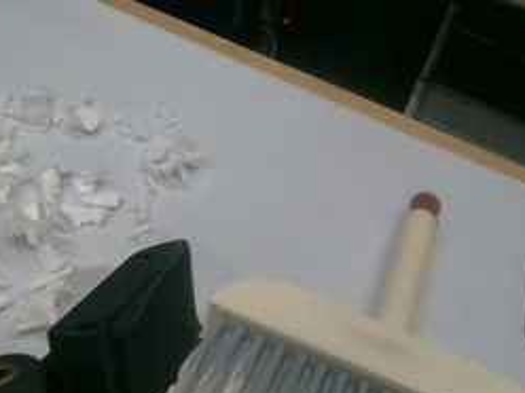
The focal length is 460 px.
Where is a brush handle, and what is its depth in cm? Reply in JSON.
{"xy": [409, 265], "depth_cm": 28.2}
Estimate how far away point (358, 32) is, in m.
1.747
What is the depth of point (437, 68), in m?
1.584
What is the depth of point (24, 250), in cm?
22.0
